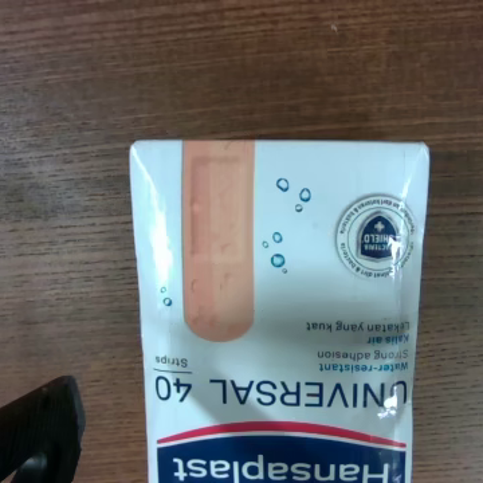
if the hand moves 1.3 centimeters straight ahead, does it still fall short of the box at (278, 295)
(yes/no)
Yes.

to point at the box how must the gripper move in left right and up down
Measure in centimetres. Answer in a sentence.
The end effector points straight at the box after shifting 0.6 centimeters to the left and 0.9 centimeters up.

